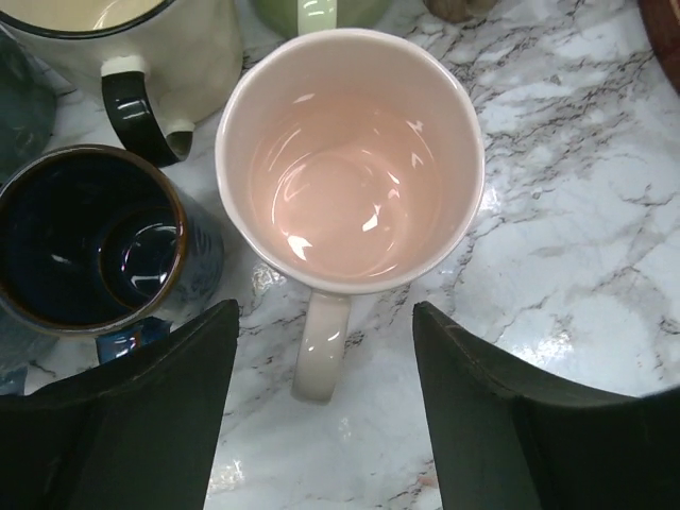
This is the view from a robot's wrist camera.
Forward gap along the gripper's pointing direction between gripper tips and the green cup at (284, 16) in cm? Tell me briefly.
=> Estimated 13.4 centimetres.
Side offset from my fingertips to the blue mug at (112, 255) in cm? Tell me briefly.
=> That's 10.3 centimetres left.
What's the forward offset of the blue mug at (112, 255) from the fingertips along the tool axis in cm? Tell me briefly.
=> Around 4.6 centimetres forward.
